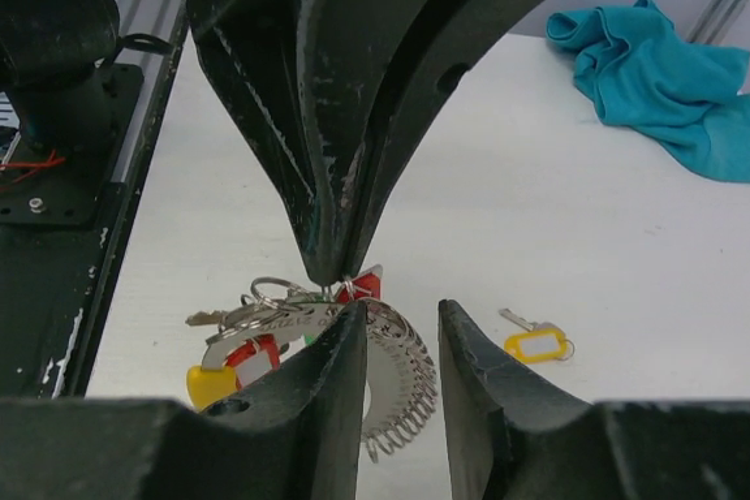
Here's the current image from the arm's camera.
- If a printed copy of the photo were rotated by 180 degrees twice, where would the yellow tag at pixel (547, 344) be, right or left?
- right
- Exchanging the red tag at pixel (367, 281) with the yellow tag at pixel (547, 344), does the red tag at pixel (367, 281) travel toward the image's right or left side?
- right
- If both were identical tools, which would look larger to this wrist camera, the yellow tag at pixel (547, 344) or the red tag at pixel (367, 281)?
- the red tag
